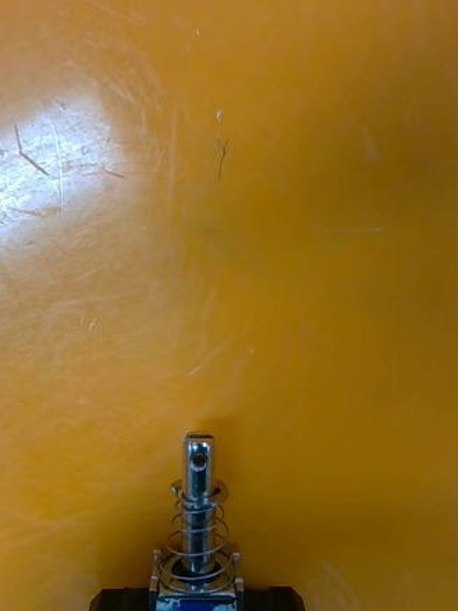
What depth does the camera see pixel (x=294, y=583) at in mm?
Around 99 millimeters.

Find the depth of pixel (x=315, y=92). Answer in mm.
It's about 88 millimeters away.

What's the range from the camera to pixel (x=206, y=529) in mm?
The camera is 90 millimeters from pixel (x=206, y=529).

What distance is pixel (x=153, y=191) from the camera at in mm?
Roughly 89 millimeters from the viewpoint.

